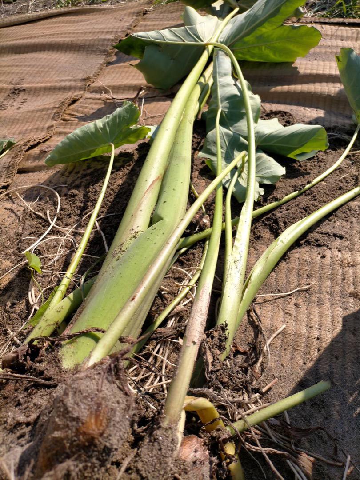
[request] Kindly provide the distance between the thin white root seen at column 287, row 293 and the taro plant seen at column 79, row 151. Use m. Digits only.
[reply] 0.509
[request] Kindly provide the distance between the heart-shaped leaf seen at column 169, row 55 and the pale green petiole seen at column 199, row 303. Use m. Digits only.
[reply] 0.787
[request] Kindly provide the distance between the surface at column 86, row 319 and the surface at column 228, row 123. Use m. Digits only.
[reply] 0.557
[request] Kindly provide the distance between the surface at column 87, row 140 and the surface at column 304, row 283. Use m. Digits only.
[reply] 0.503
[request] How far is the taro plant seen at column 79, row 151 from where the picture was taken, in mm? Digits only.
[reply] 1178
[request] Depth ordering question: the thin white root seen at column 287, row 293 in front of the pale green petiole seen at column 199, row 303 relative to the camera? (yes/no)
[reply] No
